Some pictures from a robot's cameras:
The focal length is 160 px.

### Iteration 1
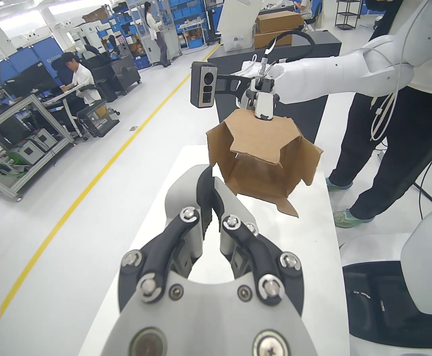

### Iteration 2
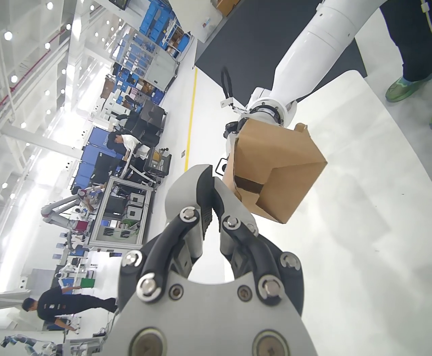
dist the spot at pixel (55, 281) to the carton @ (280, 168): 837.5 centimeters
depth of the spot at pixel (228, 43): 86.8 centimeters
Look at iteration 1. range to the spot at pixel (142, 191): 159.1 centimeters
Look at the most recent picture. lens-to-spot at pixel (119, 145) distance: 336.5 centimeters
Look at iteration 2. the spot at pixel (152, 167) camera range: 303.7 centimeters
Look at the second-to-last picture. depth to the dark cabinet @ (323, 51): 79.8 centimeters
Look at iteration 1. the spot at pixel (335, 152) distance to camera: 145.2 centimeters
